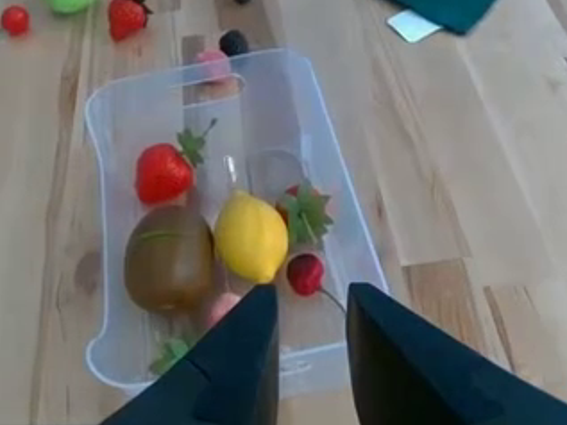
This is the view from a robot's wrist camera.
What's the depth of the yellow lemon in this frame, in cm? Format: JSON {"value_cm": 34.1}
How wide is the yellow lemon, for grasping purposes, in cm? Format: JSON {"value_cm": 4.5}
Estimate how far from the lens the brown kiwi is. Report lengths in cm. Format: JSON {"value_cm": 33.3}
